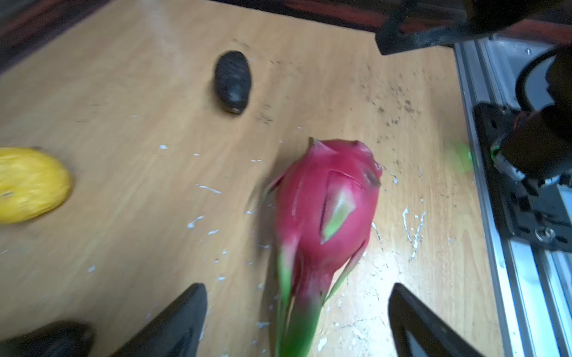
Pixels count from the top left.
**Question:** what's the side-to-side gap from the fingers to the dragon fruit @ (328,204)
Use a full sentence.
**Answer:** Centering the tool tip on the dragon fruit @ (328,204) calls for a sideways translation of 2.8 centimetres right.

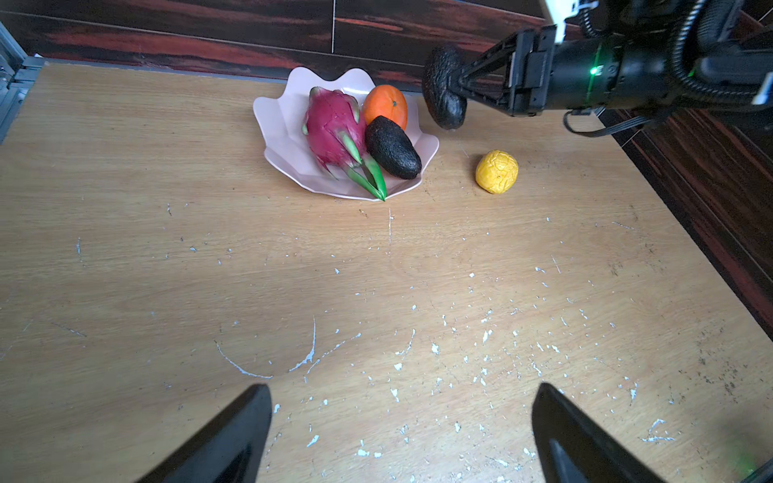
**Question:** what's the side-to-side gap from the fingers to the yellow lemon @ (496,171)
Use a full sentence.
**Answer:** Centering the tool tip on the yellow lemon @ (496,171) calls for a sideways translation of 16.8 centimetres right.

